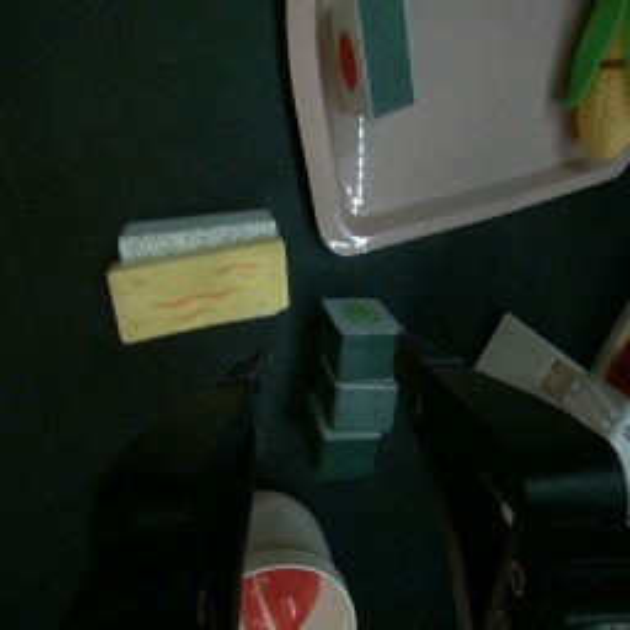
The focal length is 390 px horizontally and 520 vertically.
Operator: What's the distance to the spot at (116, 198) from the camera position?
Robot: roughly 0.175 meters
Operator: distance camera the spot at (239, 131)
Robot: roughly 0.184 meters
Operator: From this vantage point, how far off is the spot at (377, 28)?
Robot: roughly 0.154 meters
